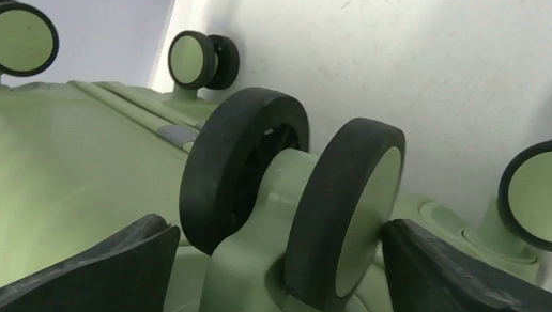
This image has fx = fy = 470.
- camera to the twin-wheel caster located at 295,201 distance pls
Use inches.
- 4.6 in.
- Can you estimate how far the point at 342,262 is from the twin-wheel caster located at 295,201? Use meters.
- 0.019 m.
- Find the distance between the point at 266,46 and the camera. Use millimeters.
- 440 mm.
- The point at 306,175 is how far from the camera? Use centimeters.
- 11.9 cm.
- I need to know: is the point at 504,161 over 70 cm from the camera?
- No.
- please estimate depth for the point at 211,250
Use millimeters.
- 122 mm.
